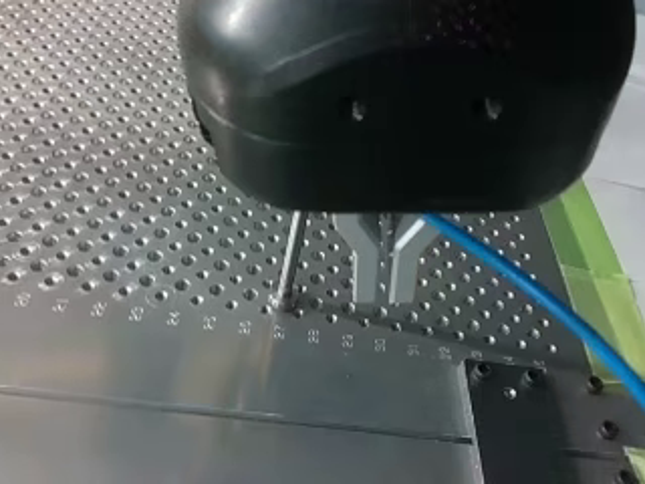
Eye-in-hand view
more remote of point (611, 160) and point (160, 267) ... point (611, 160)
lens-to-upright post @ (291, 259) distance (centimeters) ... 34.1
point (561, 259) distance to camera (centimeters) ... 44.2
